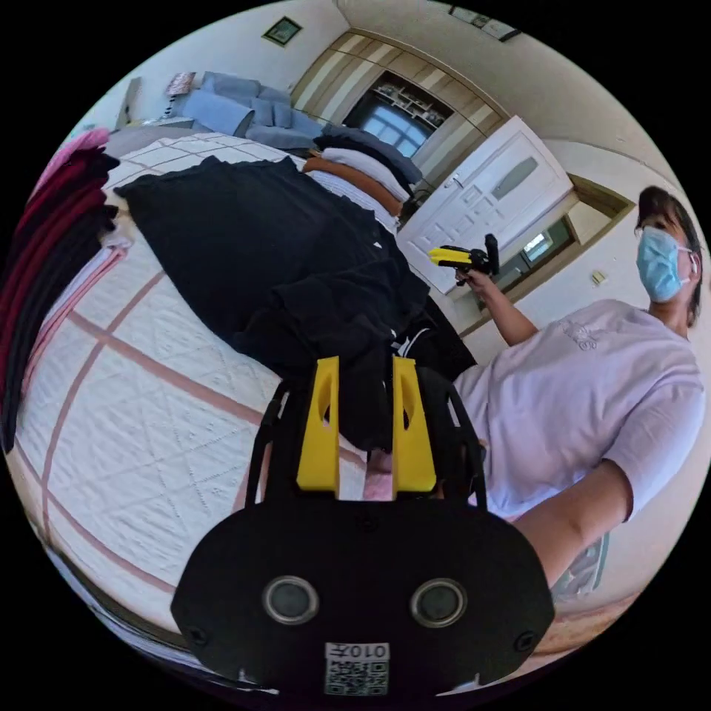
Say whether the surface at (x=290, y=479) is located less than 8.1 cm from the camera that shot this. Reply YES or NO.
YES
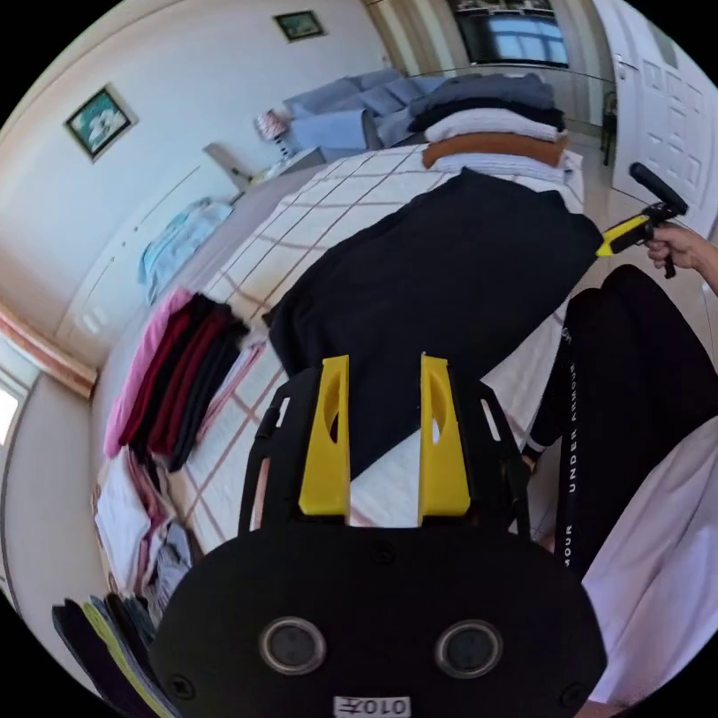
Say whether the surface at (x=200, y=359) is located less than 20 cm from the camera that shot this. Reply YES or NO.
NO
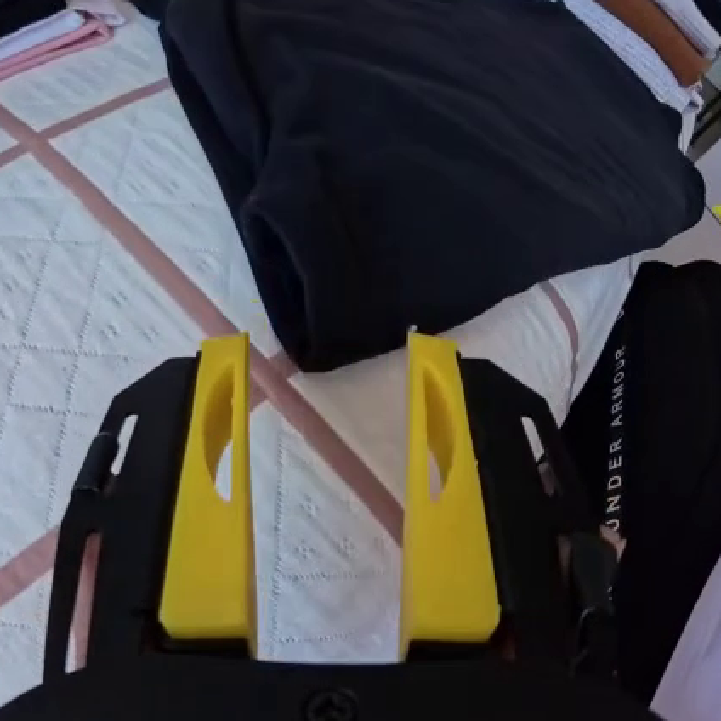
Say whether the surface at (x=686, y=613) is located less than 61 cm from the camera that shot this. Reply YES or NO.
YES
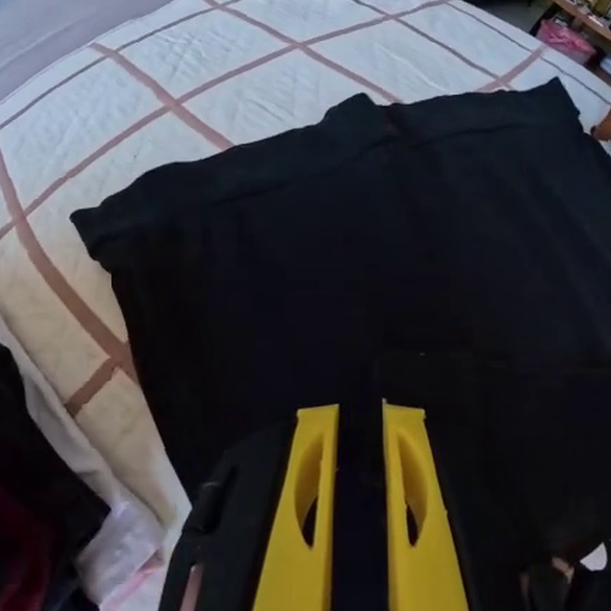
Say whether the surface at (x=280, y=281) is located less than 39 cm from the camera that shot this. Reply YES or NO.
YES
